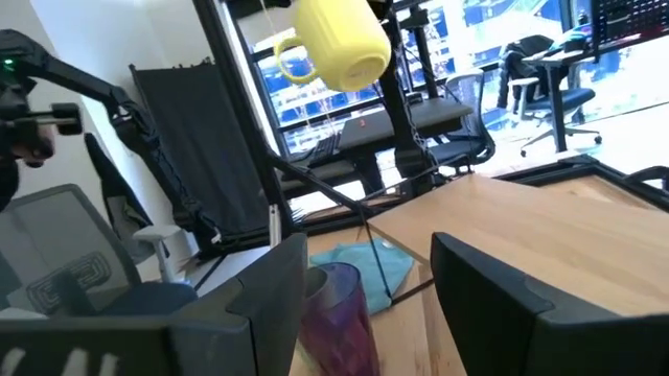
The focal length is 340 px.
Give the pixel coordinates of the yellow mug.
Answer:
(332, 43)

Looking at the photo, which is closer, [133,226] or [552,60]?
[552,60]

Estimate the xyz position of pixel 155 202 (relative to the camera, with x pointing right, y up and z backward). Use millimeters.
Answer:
(-1702, -122, -3078)

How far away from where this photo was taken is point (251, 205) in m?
3.60

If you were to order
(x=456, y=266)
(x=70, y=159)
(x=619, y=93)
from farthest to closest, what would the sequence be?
(x=619, y=93)
(x=70, y=159)
(x=456, y=266)

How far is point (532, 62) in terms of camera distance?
2.77 metres

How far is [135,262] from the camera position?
1.80 m

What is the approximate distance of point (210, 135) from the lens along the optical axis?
11.245 ft

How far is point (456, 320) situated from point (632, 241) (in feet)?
1.02

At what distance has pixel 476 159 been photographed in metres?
2.84

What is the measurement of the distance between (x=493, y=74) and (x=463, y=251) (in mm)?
3911

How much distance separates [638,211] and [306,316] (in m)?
0.35

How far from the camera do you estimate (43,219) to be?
149.0cm

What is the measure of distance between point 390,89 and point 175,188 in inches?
22.74

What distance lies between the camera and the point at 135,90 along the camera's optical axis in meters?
3.08

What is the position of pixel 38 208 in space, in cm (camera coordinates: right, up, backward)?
(-134.4, -8.7, -148.4)

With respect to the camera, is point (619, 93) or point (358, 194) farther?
point (619, 93)

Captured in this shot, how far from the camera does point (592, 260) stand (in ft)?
0.95
